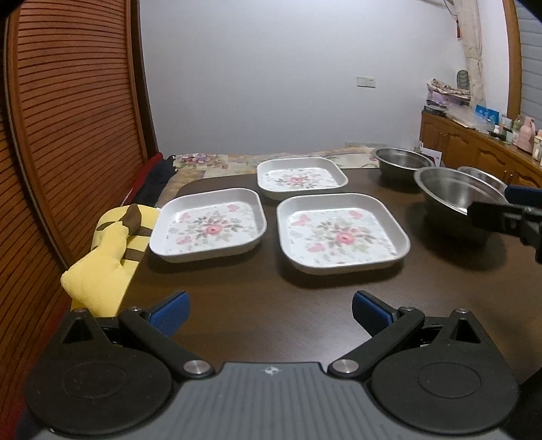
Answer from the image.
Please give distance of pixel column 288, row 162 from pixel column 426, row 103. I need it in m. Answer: 2.189
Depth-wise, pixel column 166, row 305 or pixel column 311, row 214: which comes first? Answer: pixel column 166, row 305
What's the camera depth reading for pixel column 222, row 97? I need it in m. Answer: 1.836
